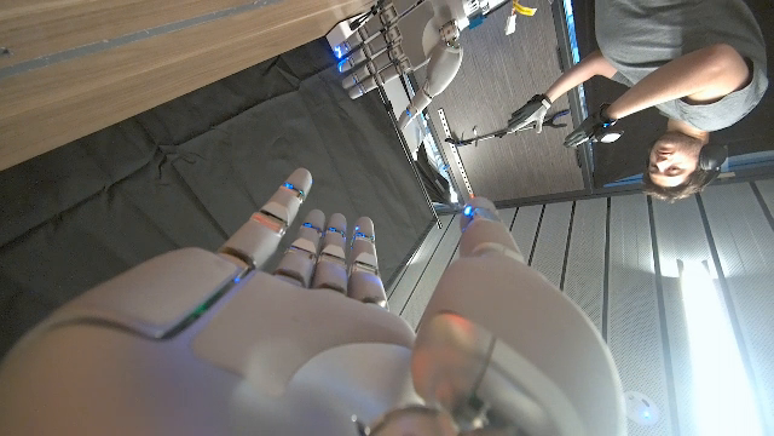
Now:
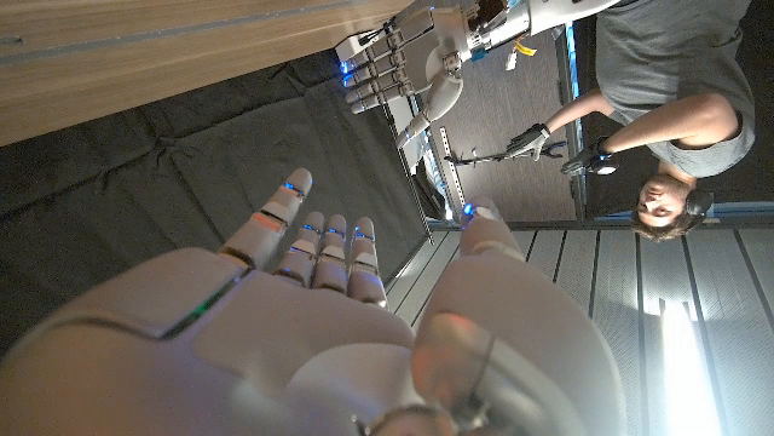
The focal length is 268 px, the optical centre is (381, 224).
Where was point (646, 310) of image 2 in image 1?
[663, 273]
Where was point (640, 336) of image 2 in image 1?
[659, 298]
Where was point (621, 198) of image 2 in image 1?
[629, 161]
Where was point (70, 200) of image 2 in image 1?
[79, 217]
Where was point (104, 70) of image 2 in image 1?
[96, 79]
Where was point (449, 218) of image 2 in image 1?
[454, 201]
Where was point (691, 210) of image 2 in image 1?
[705, 165]
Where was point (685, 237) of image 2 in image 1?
[699, 195]
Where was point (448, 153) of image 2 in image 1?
[448, 134]
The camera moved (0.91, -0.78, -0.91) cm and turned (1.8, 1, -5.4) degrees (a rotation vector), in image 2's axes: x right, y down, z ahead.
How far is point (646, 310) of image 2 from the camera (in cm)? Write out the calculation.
Match in image 1: (663, 273)
Lens distortion: small
With the camera's turn undone = (663, 273) rotated by (-1.8, -1, 5.4) degrees = (649, 307)
Parallax in x = 649 - 646 = 3 px, too small to triangulate
Depth ≈ 134.3 cm
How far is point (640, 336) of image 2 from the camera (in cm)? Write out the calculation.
Match in image 1: (659, 298)
Lens distortion: small, but non-square pixels can throw off triangulation
Depth ≈ 126.3 cm
